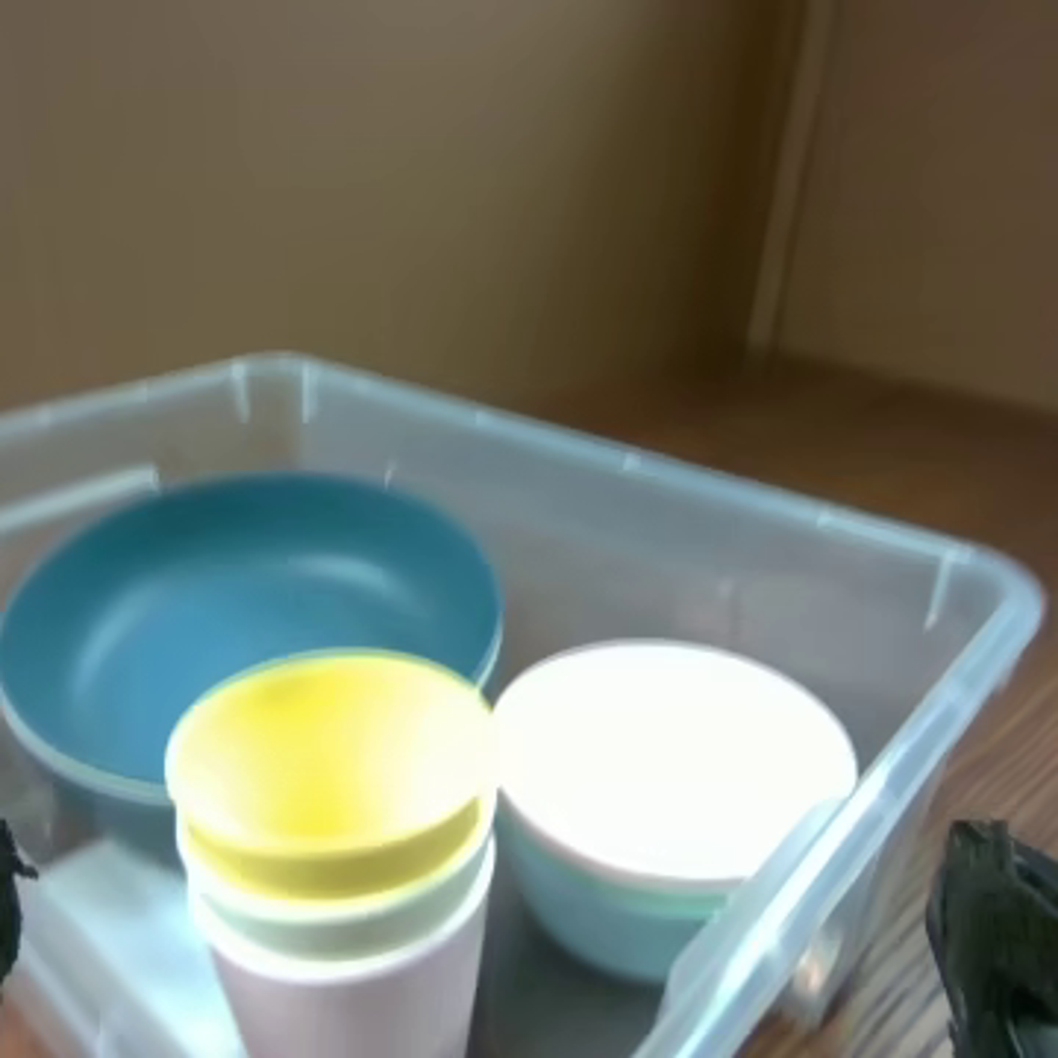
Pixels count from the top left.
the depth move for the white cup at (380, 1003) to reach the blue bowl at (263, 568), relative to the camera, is farther
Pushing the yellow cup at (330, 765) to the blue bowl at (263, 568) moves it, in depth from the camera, farther
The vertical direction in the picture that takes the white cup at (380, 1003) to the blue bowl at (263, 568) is up.
